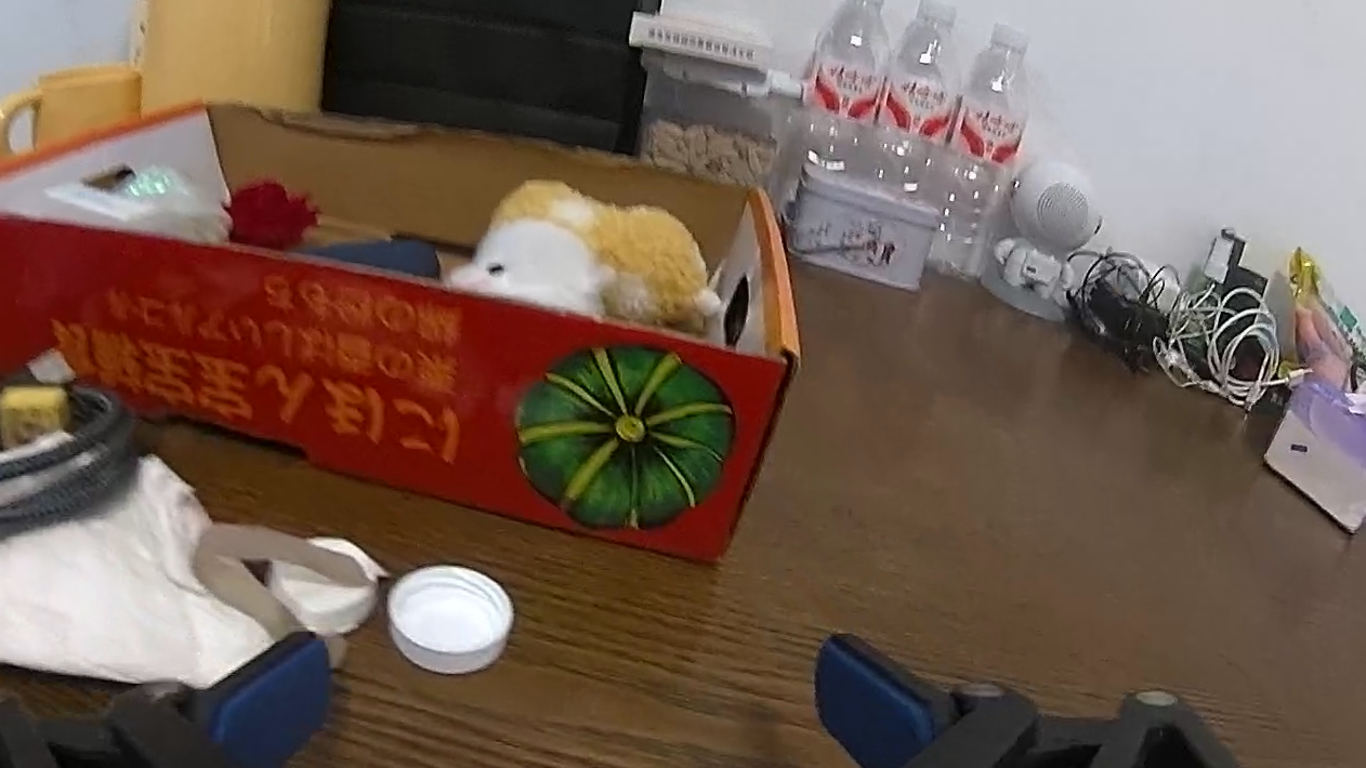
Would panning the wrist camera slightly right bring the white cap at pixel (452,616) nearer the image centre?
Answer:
no
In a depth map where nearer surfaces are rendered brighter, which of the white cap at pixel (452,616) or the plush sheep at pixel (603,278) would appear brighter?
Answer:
the white cap
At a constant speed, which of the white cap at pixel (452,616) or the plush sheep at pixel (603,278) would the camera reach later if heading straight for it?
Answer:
the plush sheep
